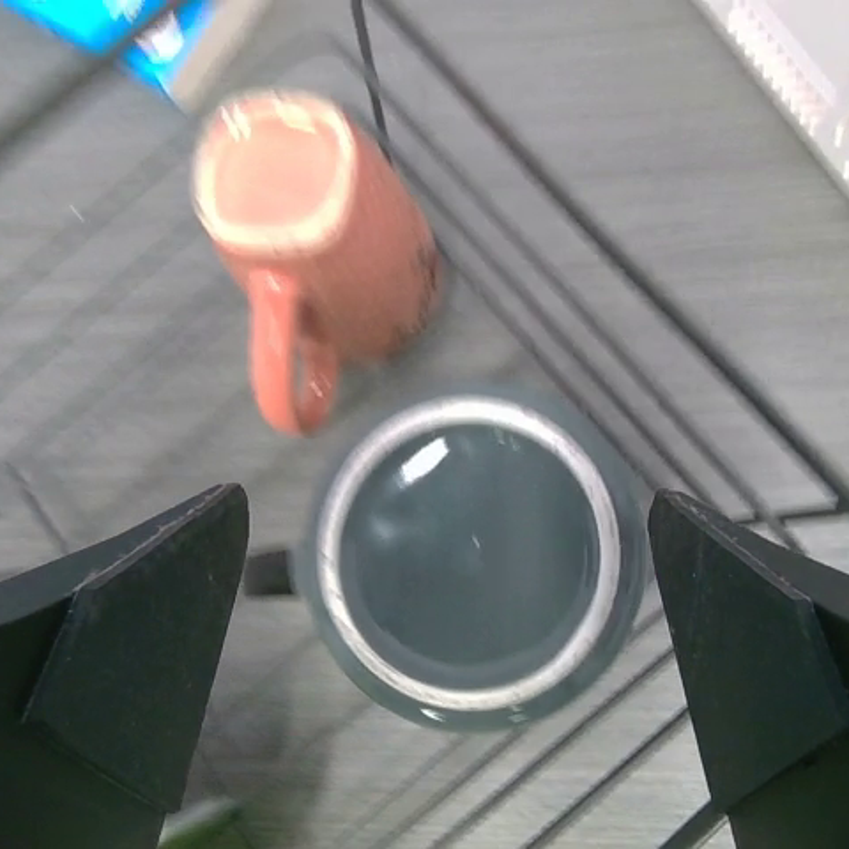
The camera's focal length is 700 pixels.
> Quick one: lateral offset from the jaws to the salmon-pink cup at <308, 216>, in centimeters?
Best guess: 4 centimetres to the left.
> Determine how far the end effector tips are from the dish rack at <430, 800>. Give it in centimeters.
Around 16 centimetres to the dish rack at <430, 800>.
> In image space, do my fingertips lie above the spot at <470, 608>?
Yes.
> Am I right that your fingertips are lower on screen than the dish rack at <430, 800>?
No.
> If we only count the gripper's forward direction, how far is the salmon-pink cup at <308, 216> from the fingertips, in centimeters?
Roughly 7 centimetres.
